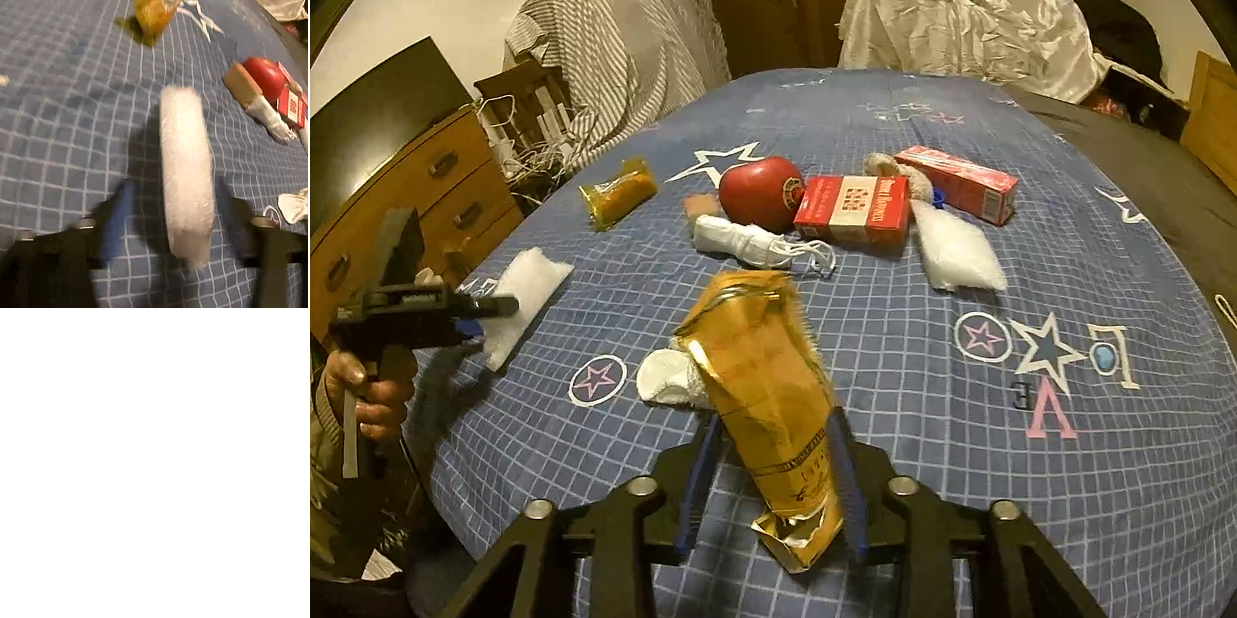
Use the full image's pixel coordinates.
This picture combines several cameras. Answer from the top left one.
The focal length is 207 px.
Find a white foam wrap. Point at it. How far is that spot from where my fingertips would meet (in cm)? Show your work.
Where the fingertips would meet: at (174, 189), depth ≈ 13.1 cm
White foam wrap: at (186, 164), depth ≈ 10.0 cm
Ahead = object depth − fingertip depth = 10.0 − 13.1 = -3.1 cm
Right of the fingertips ≈ 0.6 cm
Down from the fingertips ≈ -2.1 cm
Distance = √(ahead² + right² + down²) = √((-3.1)² + 0.6² + (-2.1)²) = 3.8 cm
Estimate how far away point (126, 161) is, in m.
0.131
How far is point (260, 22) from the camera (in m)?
0.692
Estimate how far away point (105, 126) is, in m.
0.133
